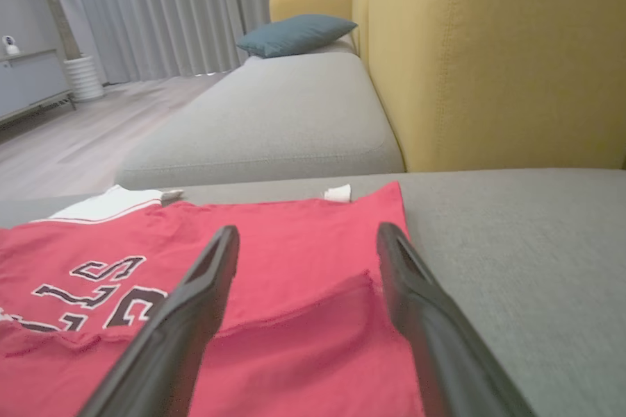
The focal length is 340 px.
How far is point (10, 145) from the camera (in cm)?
217.2
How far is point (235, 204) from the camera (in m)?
0.355
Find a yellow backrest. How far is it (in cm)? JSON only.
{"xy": [513, 19], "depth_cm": 40.8}
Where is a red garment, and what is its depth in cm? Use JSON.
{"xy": [306, 368], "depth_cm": 18.5}
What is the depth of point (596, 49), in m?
0.412
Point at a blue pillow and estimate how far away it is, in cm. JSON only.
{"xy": [306, 32], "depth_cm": 157.6}
